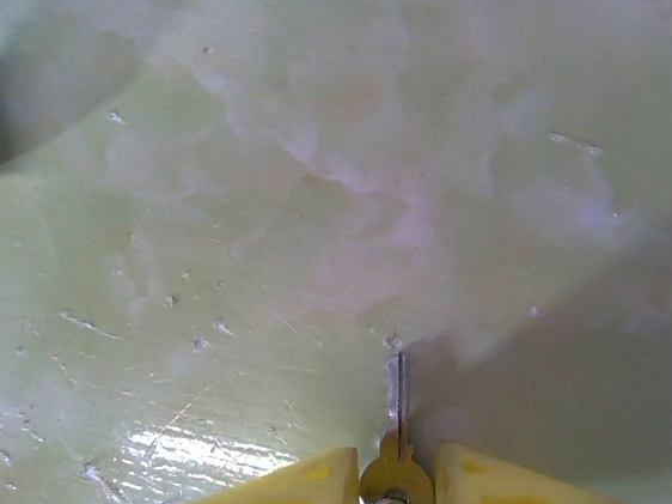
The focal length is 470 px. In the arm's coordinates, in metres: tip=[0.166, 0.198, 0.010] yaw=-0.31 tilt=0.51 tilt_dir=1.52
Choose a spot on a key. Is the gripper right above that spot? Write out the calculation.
Key: at (395, 477)
Spot straight below the gripper: (394, 468)
Error right in the picture ≈ 0.001 m
Error up in the picture ≈ -0.001 m
Picture right, in the arm's axes = (cos(yaw), sin(yaw)) = (cos(-0.31), sin(-0.31)) = (0.952, -0.305)
Picture up, in the arm's axes = (-sin(yaw), cos(yaw)) = (0.305, 0.952)
Move = error right * picture right + error up * picture up = 0.001 * (0.952, -0.305) + (-0.001) * (0.305, 0.952) = (0.001, -0.001) m
Target = tip + move = (0.166, 0.198) + (0.001, -0.001) = (0.167, 0.197) m
Distance to move = sqrt(0.001^2 + (-0.001)^2) = 0.001 m
Lined up (within 0.02 m)? 0.001 < 0.02, so yes
